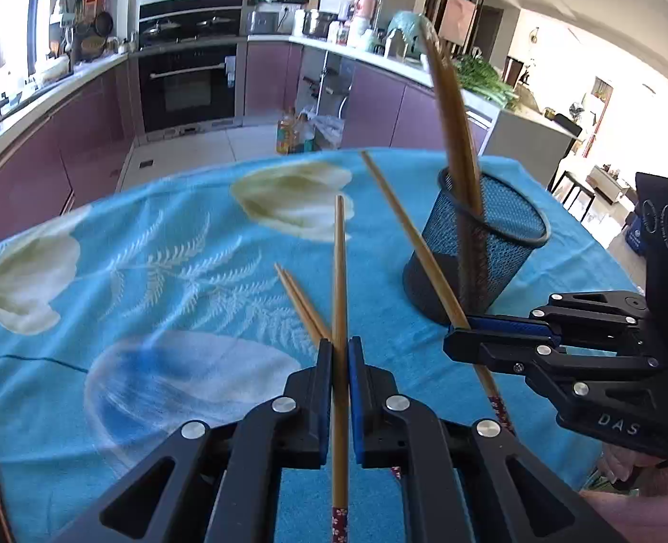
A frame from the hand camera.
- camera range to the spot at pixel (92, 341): 6.0 inches
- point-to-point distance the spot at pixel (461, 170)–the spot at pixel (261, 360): 7.2 inches
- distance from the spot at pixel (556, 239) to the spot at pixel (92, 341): 21.0 inches
